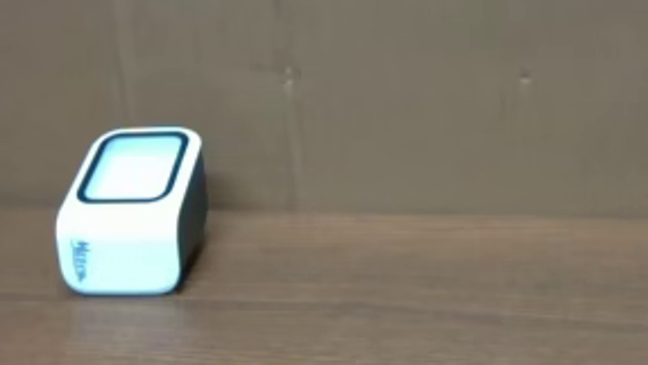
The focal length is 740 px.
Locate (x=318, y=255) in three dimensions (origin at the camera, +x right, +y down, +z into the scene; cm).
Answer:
(-0.4, 5.7, 56.9)

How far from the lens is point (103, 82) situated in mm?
654

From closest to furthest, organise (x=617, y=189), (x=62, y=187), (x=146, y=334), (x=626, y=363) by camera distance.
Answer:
(x=626, y=363)
(x=146, y=334)
(x=617, y=189)
(x=62, y=187)

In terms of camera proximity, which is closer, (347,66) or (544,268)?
(544,268)

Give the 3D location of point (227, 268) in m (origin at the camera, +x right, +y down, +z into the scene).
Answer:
(-0.073, 0.066, 0.560)

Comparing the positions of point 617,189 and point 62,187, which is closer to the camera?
point 617,189

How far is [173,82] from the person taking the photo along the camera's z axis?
639 millimetres

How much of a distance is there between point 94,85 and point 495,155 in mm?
351

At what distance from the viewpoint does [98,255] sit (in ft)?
1.69

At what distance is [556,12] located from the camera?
54.9 centimetres

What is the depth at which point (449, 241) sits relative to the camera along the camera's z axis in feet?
1.89

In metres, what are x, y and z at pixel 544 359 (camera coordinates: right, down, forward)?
(0.130, 0.104, 0.420)

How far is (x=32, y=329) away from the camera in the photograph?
493mm

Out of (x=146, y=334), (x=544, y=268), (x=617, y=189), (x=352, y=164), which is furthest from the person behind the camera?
(x=352, y=164)

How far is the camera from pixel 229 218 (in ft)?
2.13

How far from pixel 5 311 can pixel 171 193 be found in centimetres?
14.3

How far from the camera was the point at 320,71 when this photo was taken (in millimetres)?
605

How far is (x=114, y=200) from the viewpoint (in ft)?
1.74

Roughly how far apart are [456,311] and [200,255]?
0.708 feet

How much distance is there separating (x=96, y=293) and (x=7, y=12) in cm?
27.9

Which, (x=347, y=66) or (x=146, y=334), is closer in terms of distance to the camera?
(x=146, y=334)

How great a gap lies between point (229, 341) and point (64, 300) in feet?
0.47

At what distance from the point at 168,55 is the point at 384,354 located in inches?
13.01
